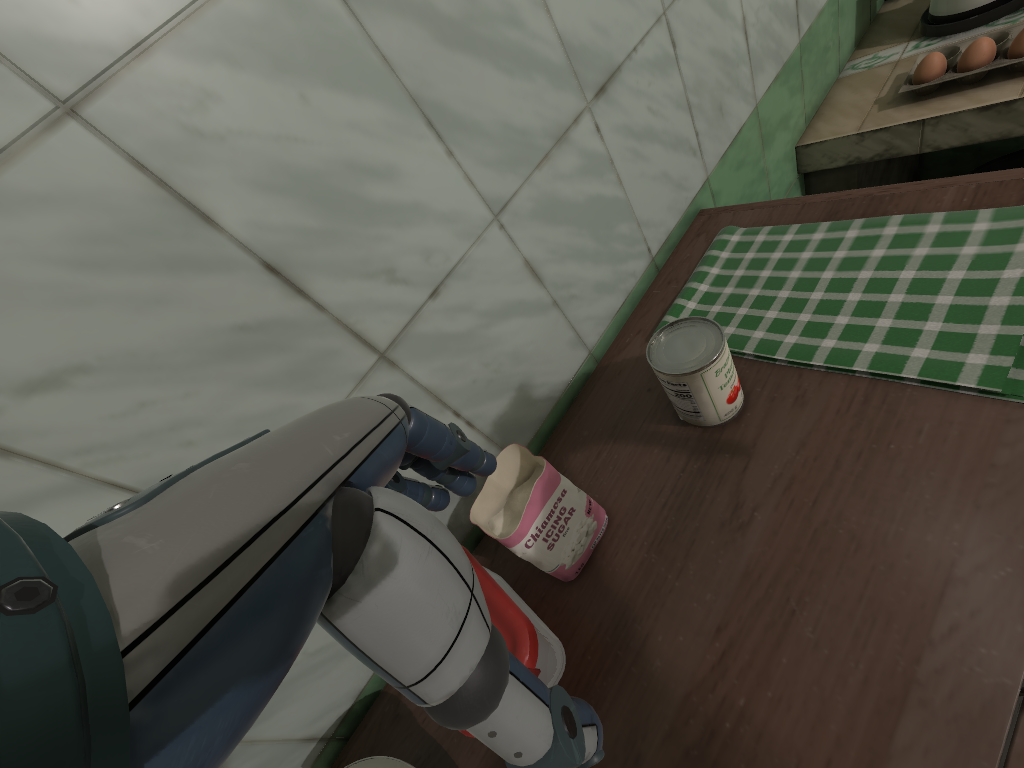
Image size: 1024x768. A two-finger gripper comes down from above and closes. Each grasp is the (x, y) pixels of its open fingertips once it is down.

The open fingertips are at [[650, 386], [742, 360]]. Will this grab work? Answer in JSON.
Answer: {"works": true}

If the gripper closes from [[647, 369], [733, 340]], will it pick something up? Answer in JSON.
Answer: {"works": true}

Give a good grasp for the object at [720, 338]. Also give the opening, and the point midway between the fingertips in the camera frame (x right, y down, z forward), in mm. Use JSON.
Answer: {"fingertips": [[650, 379], [737, 346]], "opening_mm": 90, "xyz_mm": [194, -22, 398]}

